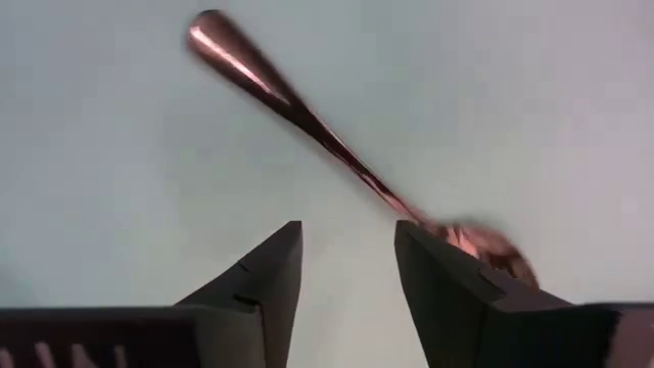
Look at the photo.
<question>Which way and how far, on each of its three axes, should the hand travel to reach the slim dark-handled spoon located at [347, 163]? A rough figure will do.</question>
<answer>Left by 2 mm, up by 17 mm, forward by 30 mm</answer>
